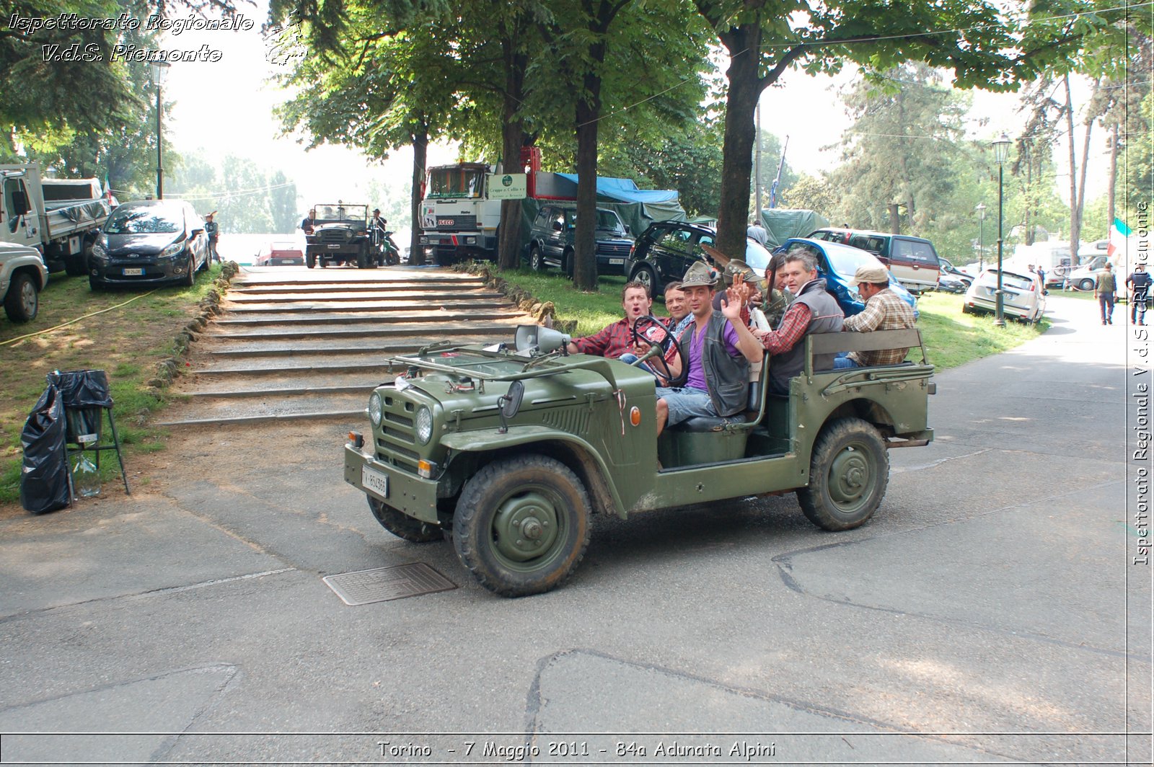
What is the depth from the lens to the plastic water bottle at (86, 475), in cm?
782.4
